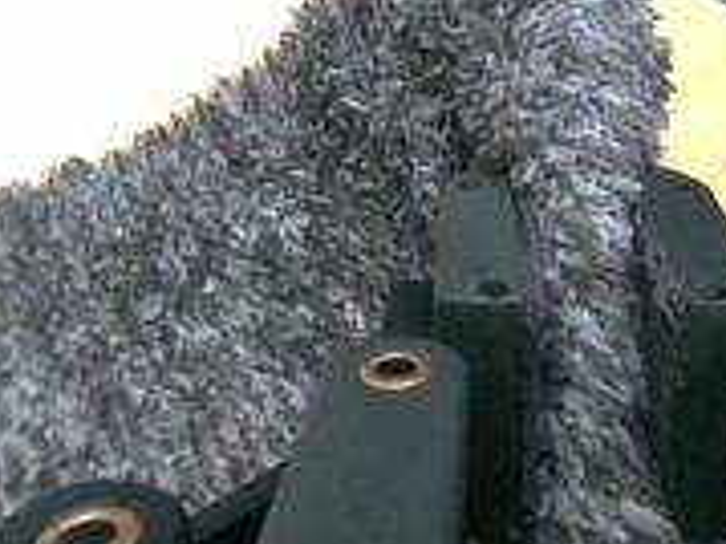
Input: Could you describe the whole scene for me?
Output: A shaggy grey piece of material fills much of the view, with part of it running between dark gripper parts. The gripper has brass-coloured rings around some of its holes. Behind it all is a very bright, pale background with some yellowish areas.
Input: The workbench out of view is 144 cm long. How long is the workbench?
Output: The workbench is 144 cm long.
Input: distance from camera to the spot at (200,343) (cm)? Round it.
Output: Roughly 19 centimeters
Input: Let me know the depth of the spot at (464,79). (Unit: cm) Round it.
Output: Roughly 14 centimeters
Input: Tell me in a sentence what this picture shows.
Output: It is a slightly blurry close-up of a dark robotic gripper with shaggy grey material between its fingers.
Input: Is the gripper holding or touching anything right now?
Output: Yes, a fold of shaggy grey material sits between its dark fingers.
Input: When you look at this picture and think about how far things are from the camera, which would you say is nearer, the grey cloth near (261,269) or the spot at (659,213)?
Output: The spot at (659,213)
Input: Judging from the image, how far is the spot at (54,26) from the grey cloth near (261,269) (cm)? Round it.
Output: Roughly 20 centimeters
